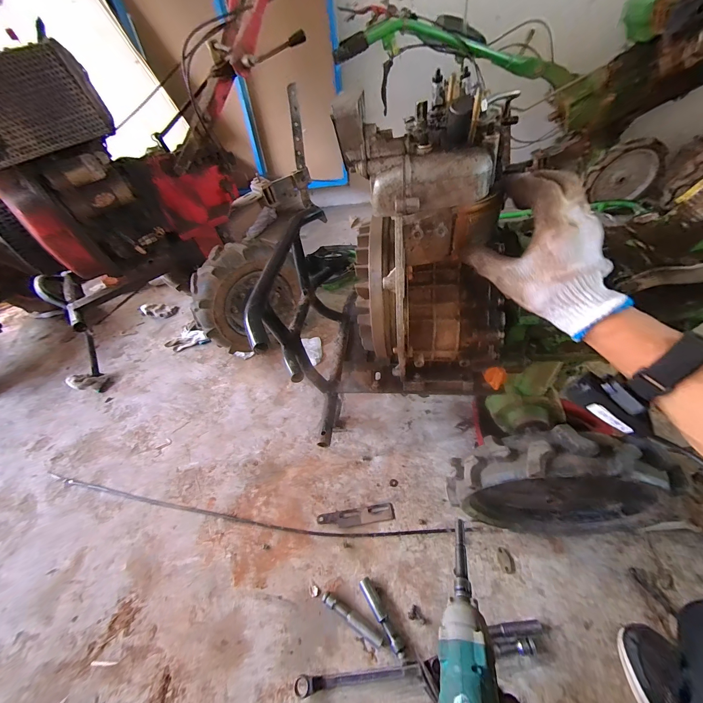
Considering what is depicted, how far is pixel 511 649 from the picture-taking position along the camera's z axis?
20.79 inches

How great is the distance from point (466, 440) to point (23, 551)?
3.492ft

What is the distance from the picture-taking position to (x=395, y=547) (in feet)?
2.11

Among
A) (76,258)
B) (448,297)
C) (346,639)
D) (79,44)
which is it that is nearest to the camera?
(448,297)

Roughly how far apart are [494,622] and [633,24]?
7.056 ft

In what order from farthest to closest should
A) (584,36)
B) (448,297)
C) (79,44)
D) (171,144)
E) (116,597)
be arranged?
1. (584,36)
2. (79,44)
3. (171,144)
4. (116,597)
5. (448,297)

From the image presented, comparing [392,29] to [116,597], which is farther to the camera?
[392,29]

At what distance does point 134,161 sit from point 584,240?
1004mm

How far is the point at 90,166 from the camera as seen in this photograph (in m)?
0.65

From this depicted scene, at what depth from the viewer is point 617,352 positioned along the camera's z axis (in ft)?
0.94

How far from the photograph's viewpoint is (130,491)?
28.60 inches

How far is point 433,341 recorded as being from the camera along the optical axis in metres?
0.41

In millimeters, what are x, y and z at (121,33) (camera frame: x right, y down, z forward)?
(-890, -1230, 1149)

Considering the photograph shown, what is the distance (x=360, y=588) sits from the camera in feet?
1.94

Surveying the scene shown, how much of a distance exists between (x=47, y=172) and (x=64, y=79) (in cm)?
17.4

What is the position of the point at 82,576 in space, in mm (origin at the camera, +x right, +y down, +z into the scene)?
(-581, 486, 641)

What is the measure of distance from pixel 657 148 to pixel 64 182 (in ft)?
6.83

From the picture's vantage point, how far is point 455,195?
0.30 m

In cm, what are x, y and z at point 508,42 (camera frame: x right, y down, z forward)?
(69.8, -137.1, 132.1)

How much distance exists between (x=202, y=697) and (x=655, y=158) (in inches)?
93.29

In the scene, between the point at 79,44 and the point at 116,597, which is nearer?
the point at 116,597

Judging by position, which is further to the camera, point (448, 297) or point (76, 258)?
point (76, 258)

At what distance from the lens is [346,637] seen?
0.56m
